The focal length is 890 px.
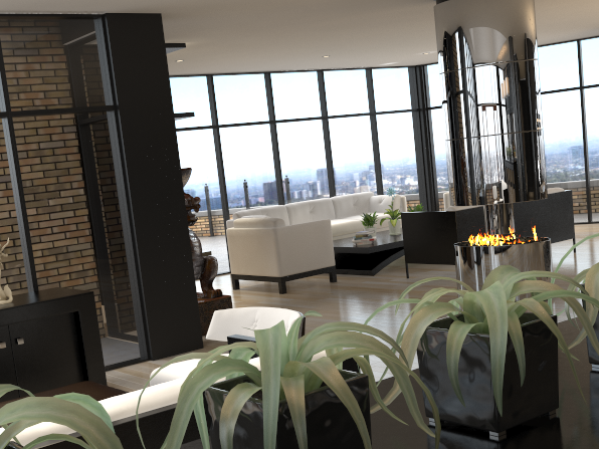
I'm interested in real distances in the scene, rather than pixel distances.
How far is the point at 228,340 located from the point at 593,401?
2.62 metres

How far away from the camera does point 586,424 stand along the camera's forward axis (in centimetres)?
125

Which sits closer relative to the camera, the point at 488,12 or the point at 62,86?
the point at 62,86

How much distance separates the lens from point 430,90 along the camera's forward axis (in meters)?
14.7

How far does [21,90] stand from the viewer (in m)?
6.55

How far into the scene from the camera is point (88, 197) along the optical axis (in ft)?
22.5

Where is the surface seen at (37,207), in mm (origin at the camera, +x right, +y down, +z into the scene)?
(-1958, -127, 6606)

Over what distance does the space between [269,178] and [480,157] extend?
5461 mm

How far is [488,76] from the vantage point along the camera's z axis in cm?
768

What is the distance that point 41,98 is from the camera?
6.64 meters

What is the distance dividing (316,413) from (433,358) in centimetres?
34

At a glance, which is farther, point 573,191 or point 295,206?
point 573,191

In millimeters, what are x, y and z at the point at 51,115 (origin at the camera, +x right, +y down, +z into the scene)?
(-1862, -820, 6689)

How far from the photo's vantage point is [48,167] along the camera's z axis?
6.67 metres

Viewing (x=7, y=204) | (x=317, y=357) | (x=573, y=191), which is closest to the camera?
(x=317, y=357)

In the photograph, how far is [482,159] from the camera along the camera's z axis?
7786mm

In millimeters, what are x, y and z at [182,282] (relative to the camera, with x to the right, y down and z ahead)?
(-963, 480, 7249)

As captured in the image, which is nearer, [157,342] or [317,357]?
[317,357]

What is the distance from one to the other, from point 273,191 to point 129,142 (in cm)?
602

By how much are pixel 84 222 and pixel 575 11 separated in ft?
20.5

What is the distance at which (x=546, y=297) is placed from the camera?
1.27m

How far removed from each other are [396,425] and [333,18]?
297 inches

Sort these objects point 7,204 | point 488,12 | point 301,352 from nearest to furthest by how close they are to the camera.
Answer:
point 301,352
point 7,204
point 488,12
